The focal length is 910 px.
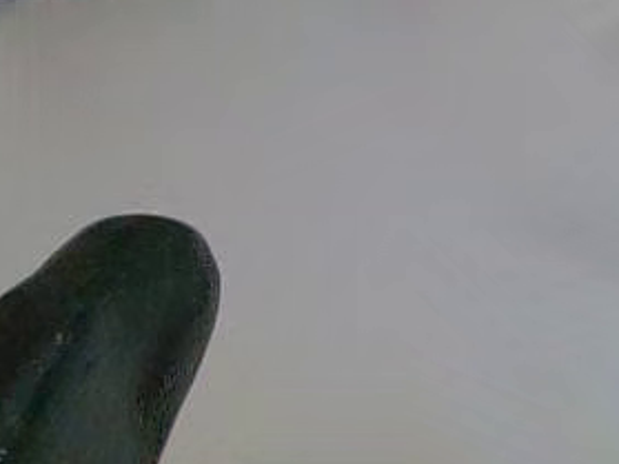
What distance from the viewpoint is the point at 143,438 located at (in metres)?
0.088

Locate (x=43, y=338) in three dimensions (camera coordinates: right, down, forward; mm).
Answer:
(-21, 8, 74)

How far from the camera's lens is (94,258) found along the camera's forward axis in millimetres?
87

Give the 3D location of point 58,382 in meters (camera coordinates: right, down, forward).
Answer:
(-0.019, 0.011, 0.071)

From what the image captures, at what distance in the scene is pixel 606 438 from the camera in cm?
24.9

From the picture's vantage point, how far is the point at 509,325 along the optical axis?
11.71 inches

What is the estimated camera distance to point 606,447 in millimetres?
246

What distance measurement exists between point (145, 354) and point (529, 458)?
0.186 meters

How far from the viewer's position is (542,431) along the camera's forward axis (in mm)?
256

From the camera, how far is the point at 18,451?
6.7cm

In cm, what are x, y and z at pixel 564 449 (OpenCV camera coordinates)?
(7.1, 6.1, 24.9)

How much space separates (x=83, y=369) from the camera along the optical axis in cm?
7.4

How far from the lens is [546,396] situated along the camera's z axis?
0.877 ft
